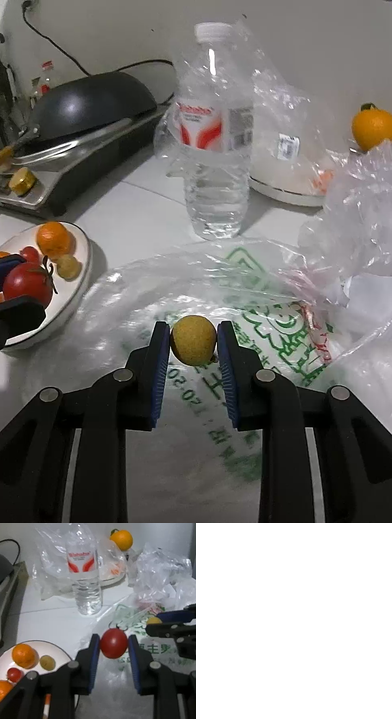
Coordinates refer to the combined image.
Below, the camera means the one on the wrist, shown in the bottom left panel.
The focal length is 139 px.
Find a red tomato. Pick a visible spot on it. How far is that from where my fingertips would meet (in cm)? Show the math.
Where the fingertips would meet: pixel (112, 640), depth ≈ 13.1 cm
Red tomato: pixel (113, 643), depth ≈ 11.1 cm
Ahead = object depth - fingertip depth = 11.1 - 13.1 = -2.0 cm
Right of the fingertips ≈ 0.1 cm
Down from the fingertips ≈ -0.2 cm
Distance = sqrt(ahead^2 + right^2 + down^2) = sqrt((-2.0)^2 + 0.1^2 + (-0.2)^2) = 2.0 cm
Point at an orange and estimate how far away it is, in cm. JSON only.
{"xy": [121, 539], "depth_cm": 50.6}
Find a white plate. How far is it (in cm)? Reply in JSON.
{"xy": [0, 661], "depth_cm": 17.8}
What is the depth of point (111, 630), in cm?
12.0
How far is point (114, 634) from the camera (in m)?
0.115
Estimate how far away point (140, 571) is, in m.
0.296
